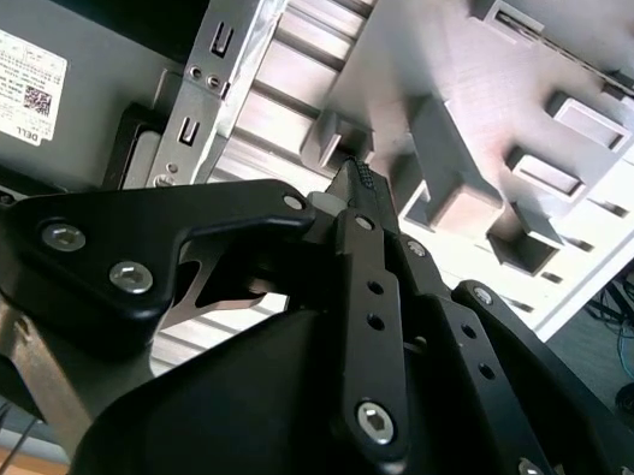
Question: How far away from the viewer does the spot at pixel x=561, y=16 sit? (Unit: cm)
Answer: 29.8

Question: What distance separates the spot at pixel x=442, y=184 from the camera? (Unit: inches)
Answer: 9.4

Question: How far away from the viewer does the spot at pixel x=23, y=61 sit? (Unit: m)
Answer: 0.181

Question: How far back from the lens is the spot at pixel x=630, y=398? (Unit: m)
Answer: 1.747

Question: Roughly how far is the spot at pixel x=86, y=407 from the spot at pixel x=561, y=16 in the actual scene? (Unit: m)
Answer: 0.342

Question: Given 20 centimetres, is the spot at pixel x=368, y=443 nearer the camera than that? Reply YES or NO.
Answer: YES

